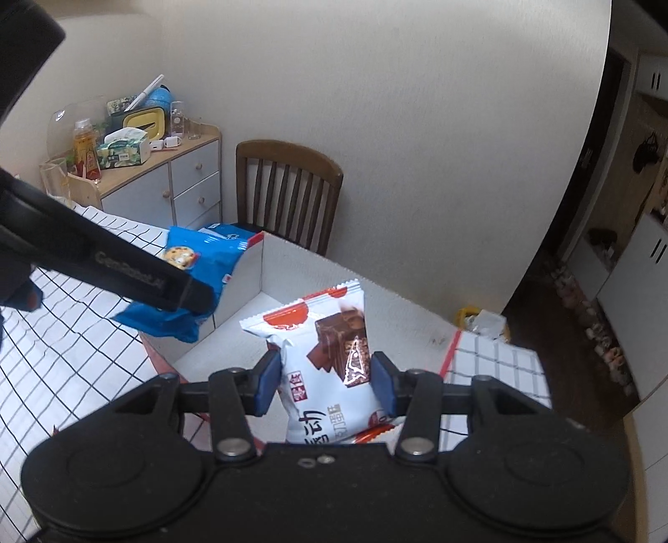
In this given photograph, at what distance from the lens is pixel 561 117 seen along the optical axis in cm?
68.3

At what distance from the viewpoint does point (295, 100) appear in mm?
919

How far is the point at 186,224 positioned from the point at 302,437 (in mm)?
1068

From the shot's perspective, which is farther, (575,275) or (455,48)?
(575,275)

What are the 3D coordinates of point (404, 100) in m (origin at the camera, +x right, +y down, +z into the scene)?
(0.242, -0.581, 0.835)

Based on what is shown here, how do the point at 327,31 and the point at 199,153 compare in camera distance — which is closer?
the point at 327,31

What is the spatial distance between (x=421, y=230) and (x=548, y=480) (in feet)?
3.701

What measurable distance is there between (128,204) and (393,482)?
90.7 cm

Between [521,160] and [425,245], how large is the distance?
0.490 metres

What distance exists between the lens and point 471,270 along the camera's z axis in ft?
3.724

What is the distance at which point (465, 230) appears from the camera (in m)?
1.046

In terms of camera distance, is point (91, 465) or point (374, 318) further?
point (374, 318)

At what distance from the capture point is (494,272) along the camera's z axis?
1.108m

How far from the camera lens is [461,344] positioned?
17.40 inches

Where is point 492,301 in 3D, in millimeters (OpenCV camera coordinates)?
(700, 72, 1192)

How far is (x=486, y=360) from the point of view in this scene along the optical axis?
1.391ft

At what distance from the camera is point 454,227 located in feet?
3.453
